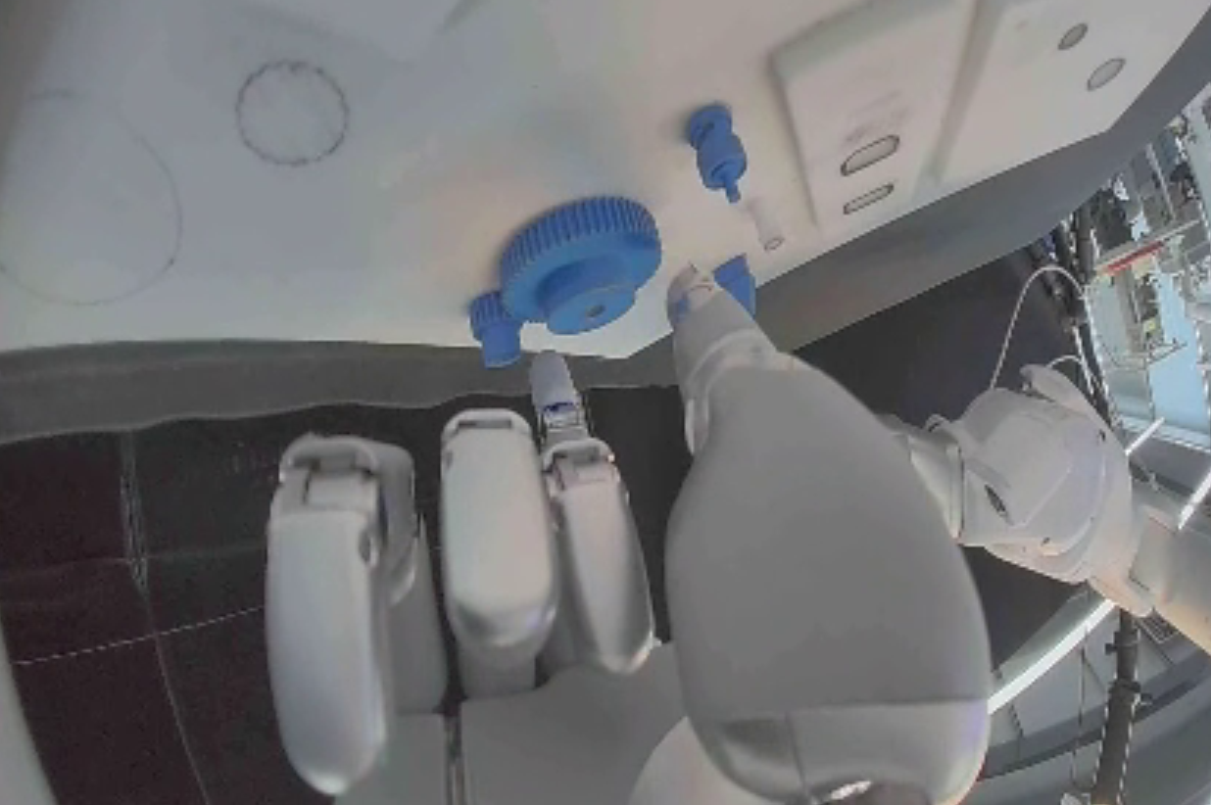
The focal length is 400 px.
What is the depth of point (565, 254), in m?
0.126
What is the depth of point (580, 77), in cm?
7.8
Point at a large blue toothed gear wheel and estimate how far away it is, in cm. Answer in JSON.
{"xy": [577, 268], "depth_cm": 13.2}
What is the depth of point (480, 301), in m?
0.148
